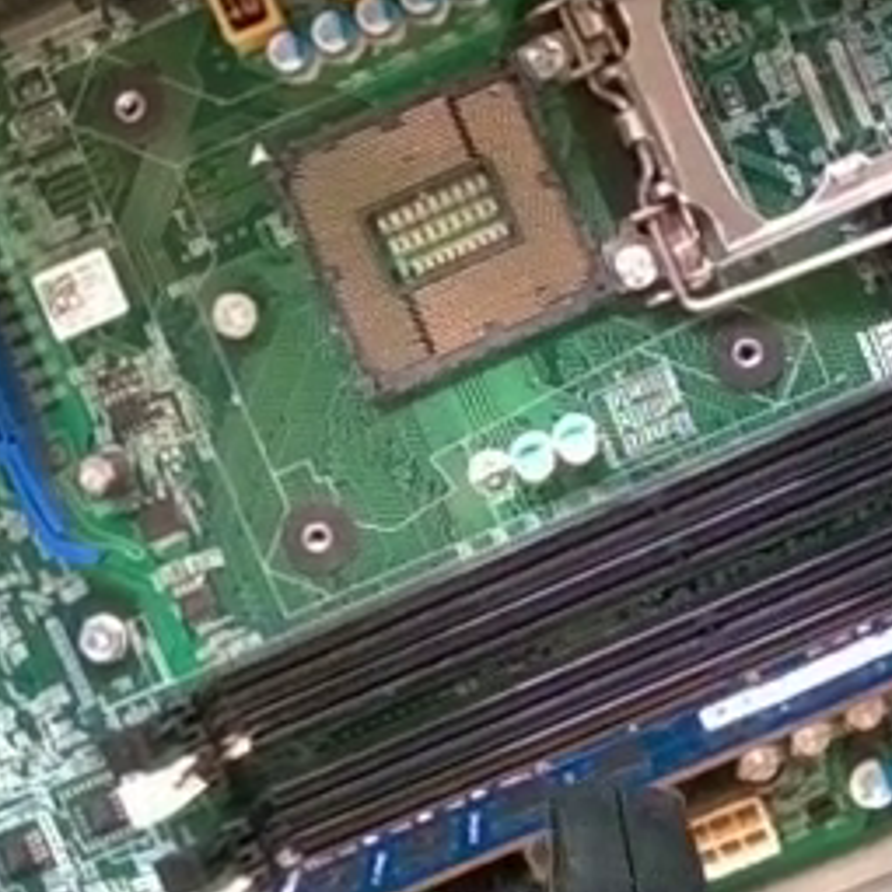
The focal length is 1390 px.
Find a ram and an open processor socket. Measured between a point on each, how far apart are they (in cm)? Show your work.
Ram: pixel (799, 683), depth: about 19.6 cm
Open processor socket: pixel (442, 232), depth: about 22.0 cm
Offset in the image plane: about 8.5 cm
Depth offset = 22.0 - 19.6 = 2.4 cm
Straight-line distance = sqrt(offset in the image plane^2 + depth offset^2) = sqrt(8.5^2 + 2.4^2) = 8.8 cm
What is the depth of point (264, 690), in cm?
21.9
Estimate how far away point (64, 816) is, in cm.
22.7
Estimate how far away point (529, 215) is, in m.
0.218
